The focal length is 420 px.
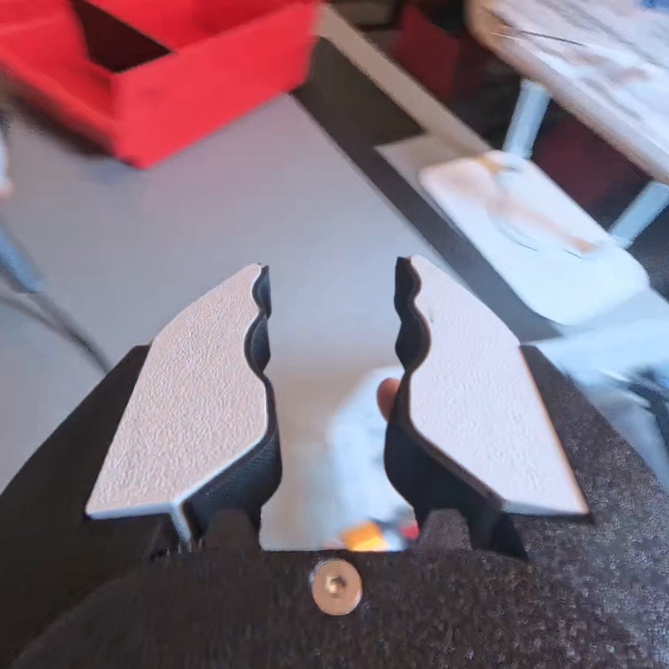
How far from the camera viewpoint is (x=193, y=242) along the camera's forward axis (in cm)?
36.9

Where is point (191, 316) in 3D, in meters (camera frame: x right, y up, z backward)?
(-0.035, 0.005, -0.102)

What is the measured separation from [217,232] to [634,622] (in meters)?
0.379

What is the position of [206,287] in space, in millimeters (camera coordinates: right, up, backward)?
(-108, 42, -349)

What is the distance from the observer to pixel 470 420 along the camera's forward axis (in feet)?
0.252

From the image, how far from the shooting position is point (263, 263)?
0.372 metres

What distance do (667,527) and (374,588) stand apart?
4.4 centimetres

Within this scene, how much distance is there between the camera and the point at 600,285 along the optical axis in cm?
43.0

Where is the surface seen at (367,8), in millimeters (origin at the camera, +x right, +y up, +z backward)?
(195, 1987, -2331)

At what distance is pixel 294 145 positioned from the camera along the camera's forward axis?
45.9cm

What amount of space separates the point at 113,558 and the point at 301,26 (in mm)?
538

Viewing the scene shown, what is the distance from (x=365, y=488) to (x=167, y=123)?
0.361 meters

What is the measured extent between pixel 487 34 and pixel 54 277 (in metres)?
0.431

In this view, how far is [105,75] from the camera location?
455 mm

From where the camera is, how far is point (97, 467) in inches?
2.75

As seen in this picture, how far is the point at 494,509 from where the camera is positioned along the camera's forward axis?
65 mm

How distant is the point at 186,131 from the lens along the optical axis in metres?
0.405
